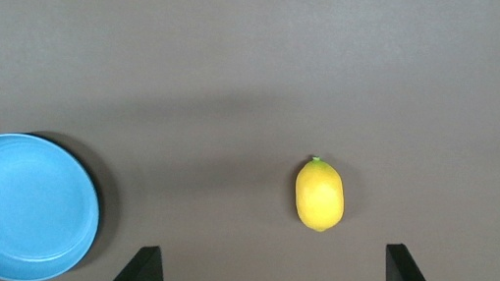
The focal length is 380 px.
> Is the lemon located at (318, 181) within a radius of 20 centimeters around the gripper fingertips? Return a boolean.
false
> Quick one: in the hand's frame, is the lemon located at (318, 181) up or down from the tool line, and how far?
5.7 centimeters down
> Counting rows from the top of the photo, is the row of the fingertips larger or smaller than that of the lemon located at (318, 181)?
larger
